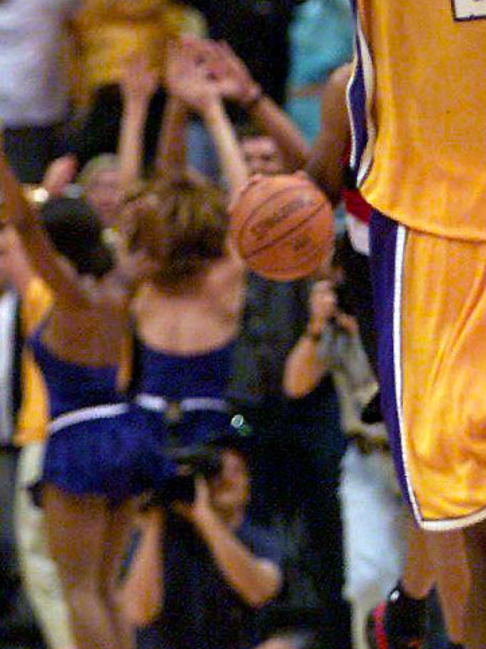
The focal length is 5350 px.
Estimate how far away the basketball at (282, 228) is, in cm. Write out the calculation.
Edges: (282, 174), (282, 282)
Physical span ~ 24.3 cm
Span in the image = 282 - 174 = 108 px
Distance = focal length * physical span / span in the image = 5350 * 24.3 / 108 = 1203.8 cm
